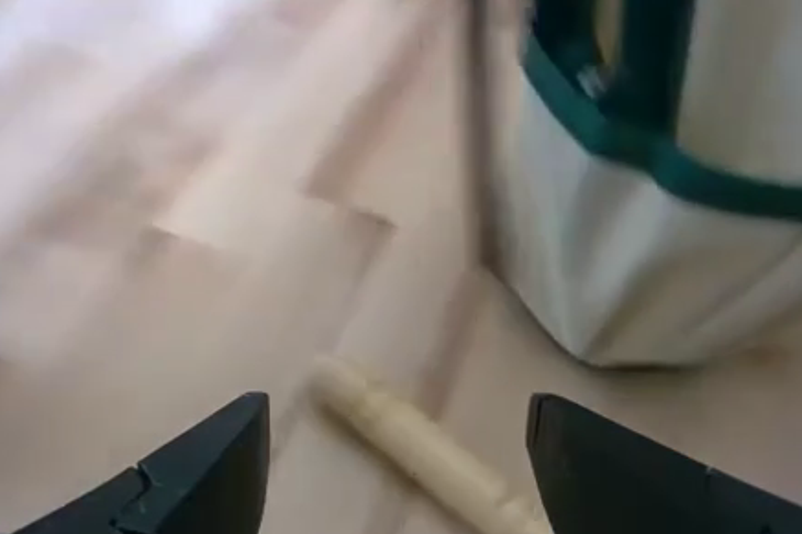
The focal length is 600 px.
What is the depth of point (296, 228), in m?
0.251
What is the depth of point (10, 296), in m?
0.210
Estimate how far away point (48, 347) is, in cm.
19.7
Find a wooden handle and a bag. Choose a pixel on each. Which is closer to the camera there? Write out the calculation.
Wooden handle: at (463, 483), depth ≈ 17.6 cm
Bag: at (716, 206), depth ≈ 13.6 cm
Compare the depths: 13.6 < 17.6
Closer to the camera: bag
